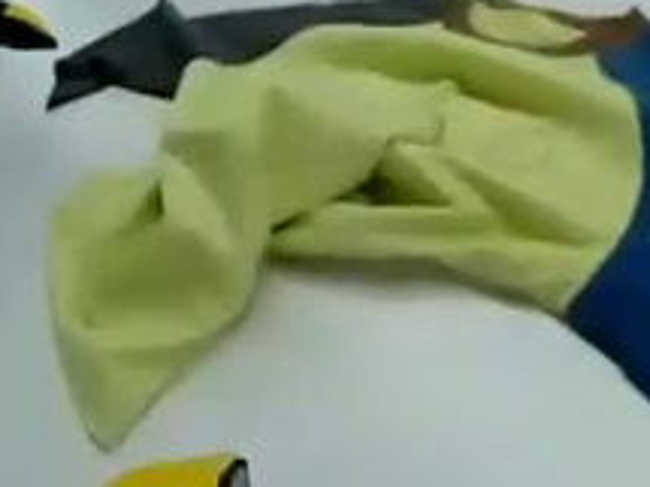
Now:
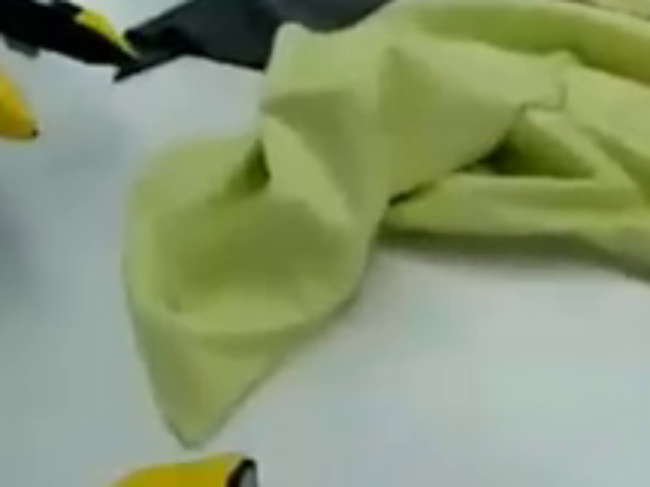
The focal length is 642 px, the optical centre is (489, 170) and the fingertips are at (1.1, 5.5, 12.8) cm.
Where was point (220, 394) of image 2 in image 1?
[128, 403]
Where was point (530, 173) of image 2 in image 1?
[399, 202]
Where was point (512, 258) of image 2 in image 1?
[378, 279]
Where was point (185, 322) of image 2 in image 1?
[99, 337]
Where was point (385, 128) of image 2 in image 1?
[264, 166]
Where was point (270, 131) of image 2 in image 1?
[168, 168]
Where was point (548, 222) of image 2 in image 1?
[411, 246]
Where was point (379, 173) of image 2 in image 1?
[260, 206]
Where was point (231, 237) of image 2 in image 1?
[136, 261]
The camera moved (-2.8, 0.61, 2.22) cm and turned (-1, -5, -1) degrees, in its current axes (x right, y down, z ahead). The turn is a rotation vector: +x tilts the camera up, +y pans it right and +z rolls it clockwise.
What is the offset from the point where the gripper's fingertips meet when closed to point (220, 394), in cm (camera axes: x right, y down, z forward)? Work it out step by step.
Same point in image 1: (128, 403)
Lens distortion: too large to triangulate
Estimated depth ~ 18.7 cm
Right of the camera ~ -8.8 cm
Down from the camera ~ 7.3 cm
Offset = (right, down, depth) - fingertips = (-8.8, 7.3, 18.7) - (1.1, 5.5, 12.8) = (-9.9, 1.8, 5.9) cm
Would closing now pinch that exact spot? no
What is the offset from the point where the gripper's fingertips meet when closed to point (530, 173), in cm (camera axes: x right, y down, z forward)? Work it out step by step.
Same point in image 1: (399, 202)
Lens distortion: small
With the camera's turn undone = (399, 202) rotated by (1, 5, 1) degrees = (455, 189)
Shift in x = 455 - 530 = -75 px
Pixels from centre = 455 - 489 = -34 px
Depth = (focal length * move right - pixels from centre * move ahead) / shift = (642 * (-2.8) - (-34) * 2.22) / (-75) = (-1797.6 - (-75.48)) / (-75) = -1722.12 / (-75) = 23.0 cm
Right of the camera = (x - centre x) * depth / focal length = (530 - 489) * 23.0 / 642 = 1.5 cm
Down from the camera = (y - centre y) * depth / focal length = (173 - 170) * 23.0 / 642 = 0.1 cm
Offset = (right, down, depth) - fingertips = (1.5, 0.1, 23.0) - (1.1, 5.5, 12.8) = (0.4, -5.4, 10.2) cm
Would closing now pinch that exact spot? no
